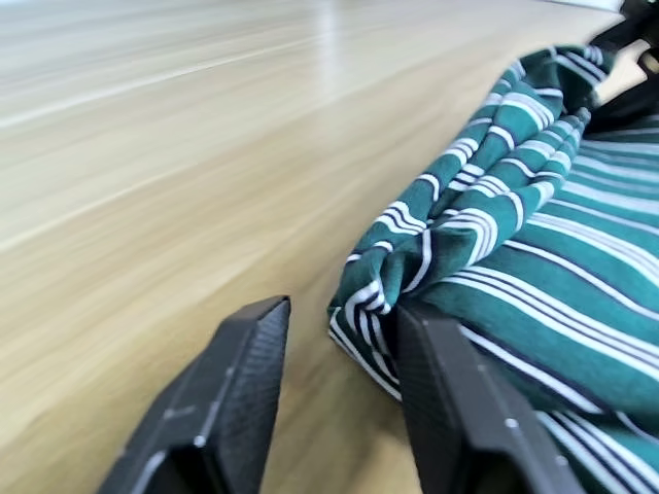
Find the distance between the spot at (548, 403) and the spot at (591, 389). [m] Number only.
0.012

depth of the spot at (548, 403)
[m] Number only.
0.081

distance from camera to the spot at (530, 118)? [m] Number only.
0.157

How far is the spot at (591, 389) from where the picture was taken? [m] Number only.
0.081

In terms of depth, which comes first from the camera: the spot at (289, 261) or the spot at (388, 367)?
spot at (388, 367)

